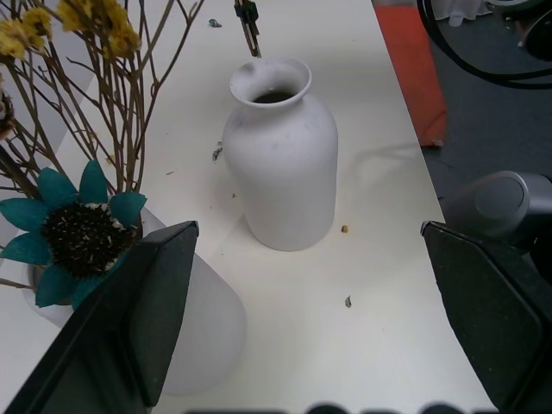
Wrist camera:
Along the camera's viewing axis, the surface at column 116, row 361 is 6.1 centimeters out.
The estimated depth of the surface at column 242, row 356 from the camera is 23.8 centimeters.
Taking the surface at column 180, row 293 as the reference, the surface at column 328, row 264 is farther away by 18.1 centimeters.
The real-world distance between the surface at column 116, row 361 and the surface at column 366, row 203 is approximately 26.3 centimeters.
The surface at column 356, row 222 lies at roughly 28.9 centimeters from the camera.
